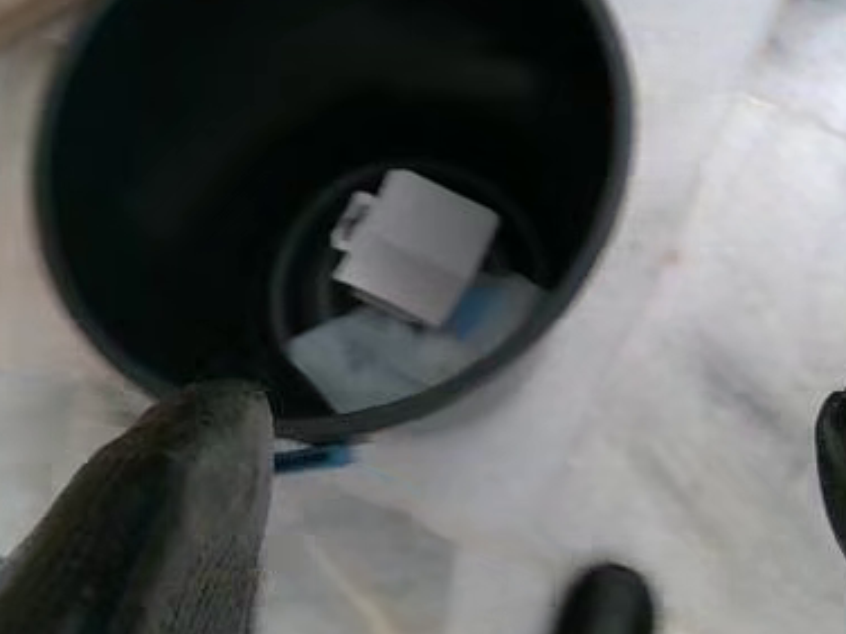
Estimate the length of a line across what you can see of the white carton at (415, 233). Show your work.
True size ≈ 10.2 cm
Edge pixels: (380, 307), (439, 185)
Apparent size = √((439 − 380)² + (307 − 185)²) = 136 px
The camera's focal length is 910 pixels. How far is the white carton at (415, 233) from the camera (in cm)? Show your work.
Distance from the camera = focal length × true size ÷ apparent size = 910 × 10.2 ÷ 136 = 68.2 cm
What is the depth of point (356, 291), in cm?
66.6
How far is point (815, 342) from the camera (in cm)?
64.2
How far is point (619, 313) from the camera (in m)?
0.663
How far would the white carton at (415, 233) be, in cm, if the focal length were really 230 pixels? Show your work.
Distance from the camera = focal length × true size ÷ apparent size = 230 × 10.2 ÷ 136 = 17.2 cm
